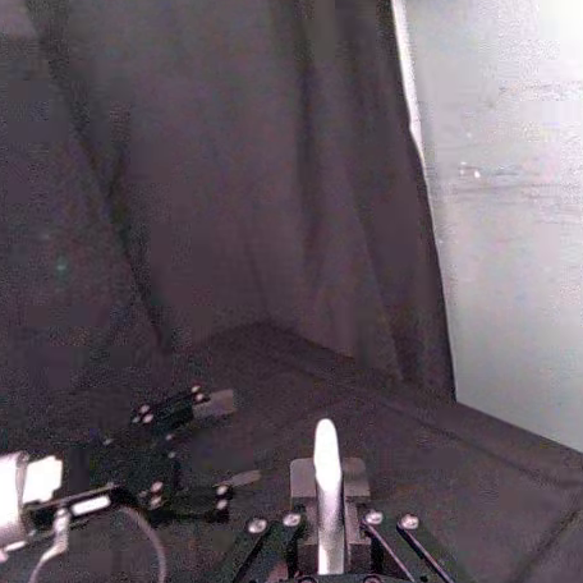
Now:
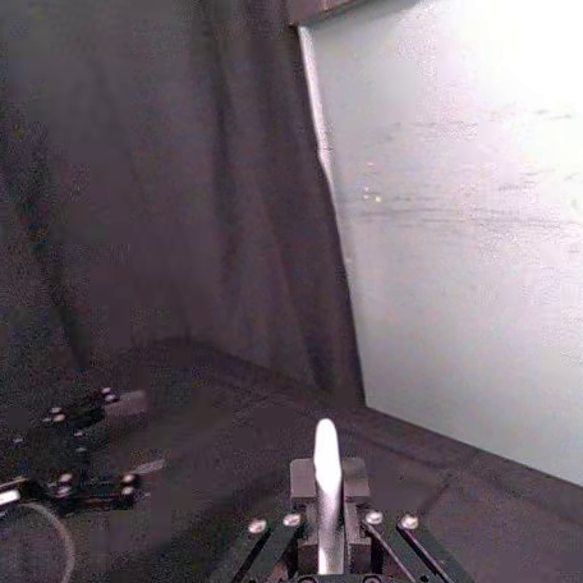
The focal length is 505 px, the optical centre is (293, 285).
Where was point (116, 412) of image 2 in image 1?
[206, 412]
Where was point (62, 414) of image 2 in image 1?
[150, 414]
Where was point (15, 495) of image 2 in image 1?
[106, 501]
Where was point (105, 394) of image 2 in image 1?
[194, 393]
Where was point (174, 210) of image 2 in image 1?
[256, 190]
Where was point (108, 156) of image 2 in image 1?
[189, 136]
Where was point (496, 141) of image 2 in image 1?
out of view
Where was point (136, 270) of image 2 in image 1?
[217, 253]
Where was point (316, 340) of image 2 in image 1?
[403, 327]
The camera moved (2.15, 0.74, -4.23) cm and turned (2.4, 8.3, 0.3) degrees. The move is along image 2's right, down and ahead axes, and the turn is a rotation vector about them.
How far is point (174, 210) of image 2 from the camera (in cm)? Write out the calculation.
Match in image 1: (256, 190)
Lens distortion: small
With the camera's turn undone = (256, 190) rotated by (-2.4, -8.3, -0.3) degrees = (181, 210)
Parallax in x = 181 - 174 = 7 px, too small to triangulate
Estimated depth ≈ 84.4 cm
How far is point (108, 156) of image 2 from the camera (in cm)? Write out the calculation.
Match in image 1: (189, 136)
Lens distortion: small
With the camera's turn undone = (189, 136) rotated by (-2.4, -8.3, -0.3) degrees = (111, 154)
Parallax in x = 111 - 108 = 3 px, too small to triangulate
Estimated depth ≈ 77.7 cm
